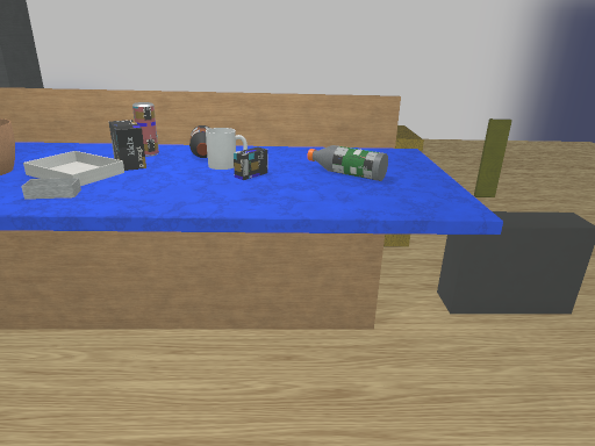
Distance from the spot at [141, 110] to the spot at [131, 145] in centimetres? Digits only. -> 13
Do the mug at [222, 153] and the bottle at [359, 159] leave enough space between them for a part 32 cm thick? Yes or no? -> no
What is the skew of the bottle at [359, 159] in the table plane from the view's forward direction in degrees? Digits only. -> 59
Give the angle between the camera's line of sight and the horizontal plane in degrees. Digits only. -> 24
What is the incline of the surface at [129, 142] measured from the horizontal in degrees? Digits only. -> 90
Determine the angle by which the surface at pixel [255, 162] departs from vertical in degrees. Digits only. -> 0
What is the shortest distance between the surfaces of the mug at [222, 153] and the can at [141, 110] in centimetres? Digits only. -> 17
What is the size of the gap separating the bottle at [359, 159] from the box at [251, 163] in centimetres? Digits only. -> 11
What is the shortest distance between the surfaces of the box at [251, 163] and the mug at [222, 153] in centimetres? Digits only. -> 5
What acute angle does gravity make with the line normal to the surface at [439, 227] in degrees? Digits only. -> 90
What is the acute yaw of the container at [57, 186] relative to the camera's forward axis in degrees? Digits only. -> 80
